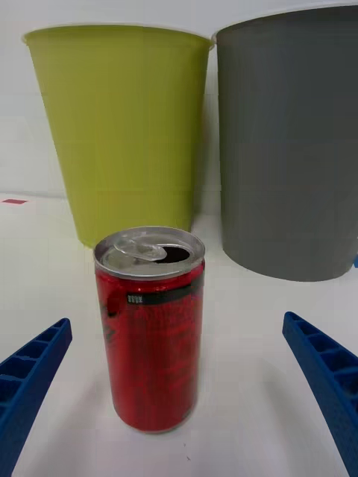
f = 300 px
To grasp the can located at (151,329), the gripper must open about 0.048 meters.
